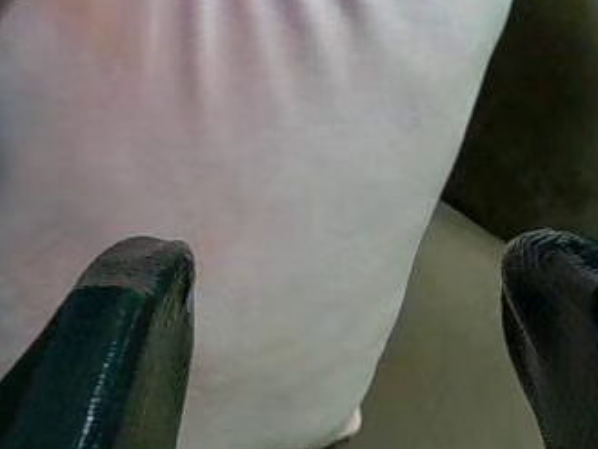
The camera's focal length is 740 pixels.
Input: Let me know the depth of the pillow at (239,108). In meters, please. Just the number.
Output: 0.288
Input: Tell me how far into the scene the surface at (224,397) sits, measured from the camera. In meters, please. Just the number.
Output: 0.375
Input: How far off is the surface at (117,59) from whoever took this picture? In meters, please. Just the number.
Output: 0.269
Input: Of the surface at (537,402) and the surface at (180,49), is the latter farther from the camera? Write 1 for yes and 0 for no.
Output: 1
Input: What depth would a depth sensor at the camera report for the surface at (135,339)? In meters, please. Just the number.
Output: 0.071
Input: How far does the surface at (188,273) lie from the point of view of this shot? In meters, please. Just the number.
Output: 0.099
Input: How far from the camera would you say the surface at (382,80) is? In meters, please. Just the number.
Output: 0.313
